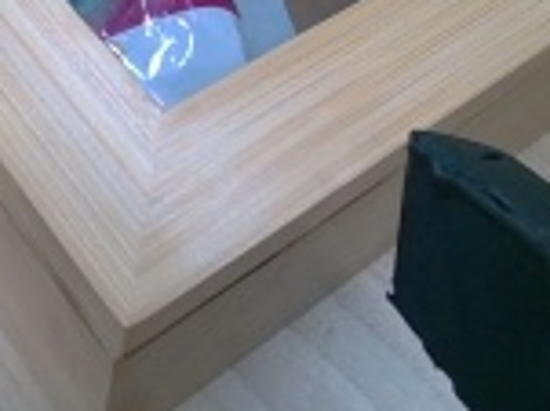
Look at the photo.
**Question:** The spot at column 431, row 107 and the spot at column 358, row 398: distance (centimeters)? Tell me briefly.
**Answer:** 8.4 centimeters

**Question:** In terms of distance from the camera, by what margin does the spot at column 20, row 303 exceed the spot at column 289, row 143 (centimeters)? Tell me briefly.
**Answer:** I'd say 2.3 centimeters.

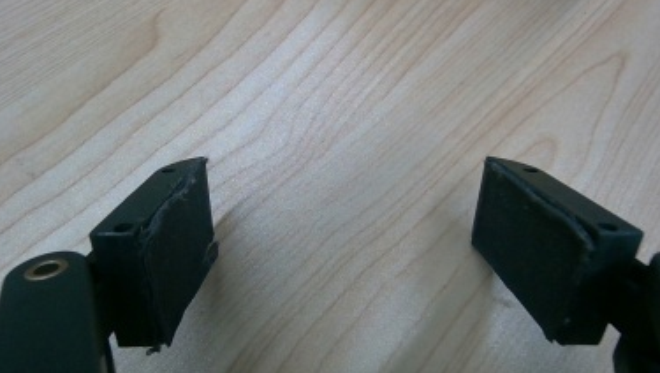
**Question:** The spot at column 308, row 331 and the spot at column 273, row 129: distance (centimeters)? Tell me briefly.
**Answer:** 6.0 centimeters

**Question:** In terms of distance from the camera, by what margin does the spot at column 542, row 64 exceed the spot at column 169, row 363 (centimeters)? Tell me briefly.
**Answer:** I'd say 4.6 centimeters.

